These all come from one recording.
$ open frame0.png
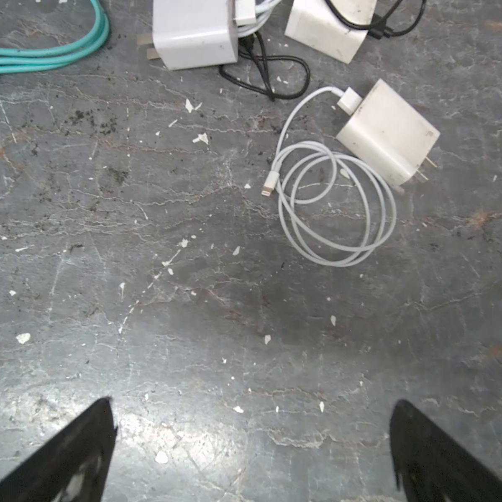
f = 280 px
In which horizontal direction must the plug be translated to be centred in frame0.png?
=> left
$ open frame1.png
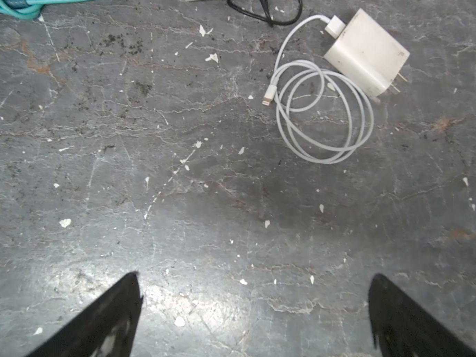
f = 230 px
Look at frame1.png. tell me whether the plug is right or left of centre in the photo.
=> right
